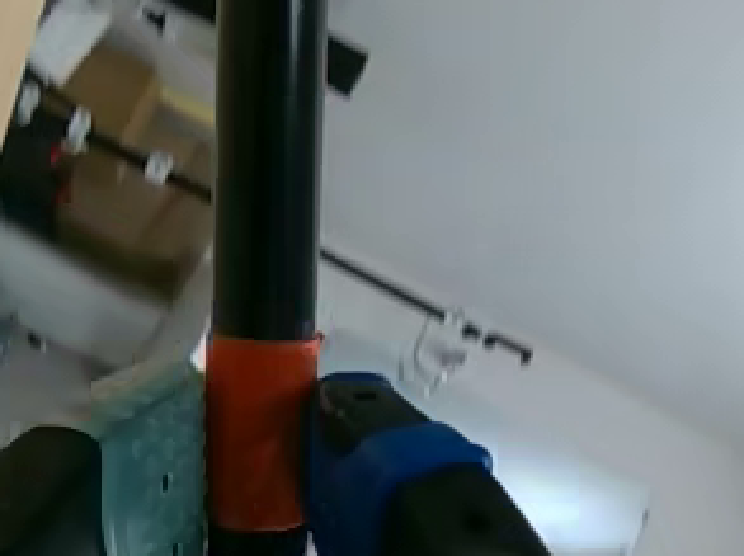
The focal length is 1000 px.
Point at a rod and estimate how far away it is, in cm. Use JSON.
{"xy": [275, 77], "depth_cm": 10.8}
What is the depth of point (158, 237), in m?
2.272
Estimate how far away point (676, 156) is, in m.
1.780
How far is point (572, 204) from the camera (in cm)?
202.7
